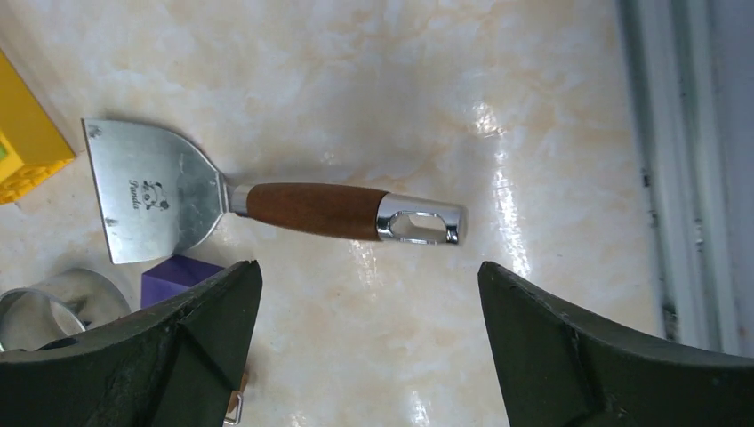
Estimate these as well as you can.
[request] how far ahead along the gripper direction is the spatula
[reply] approximately 9 cm
[request] Which way must you shift to be aligned with the spatula: left or right?
[reply] left
